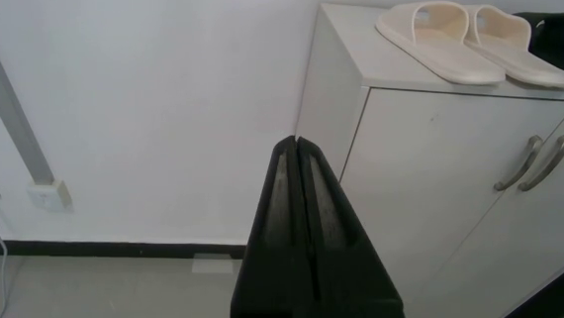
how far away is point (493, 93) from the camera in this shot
Point (493, 93) is at a depth of 39.8 cm.
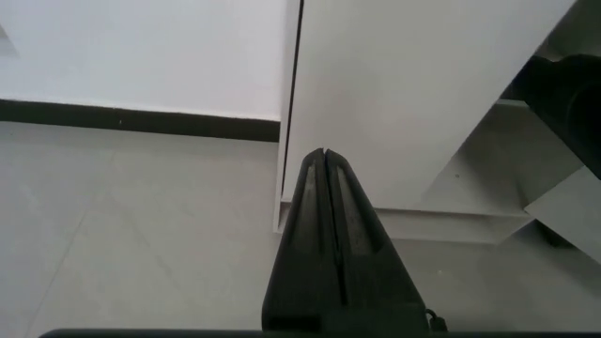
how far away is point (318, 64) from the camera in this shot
Point (318, 64) is at a depth of 35.5 cm.
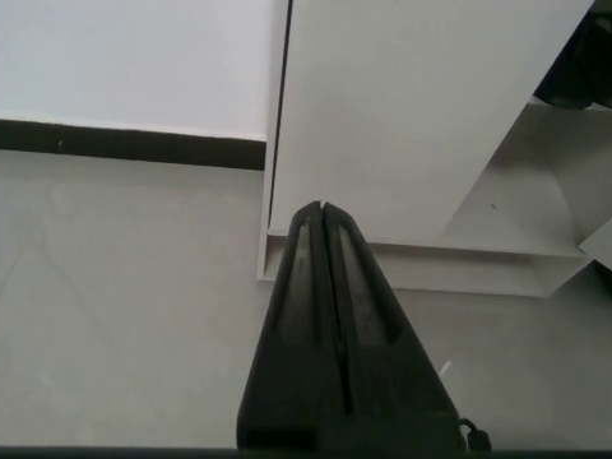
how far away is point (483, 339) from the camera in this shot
Point (483, 339) is at a depth of 75.2 cm.
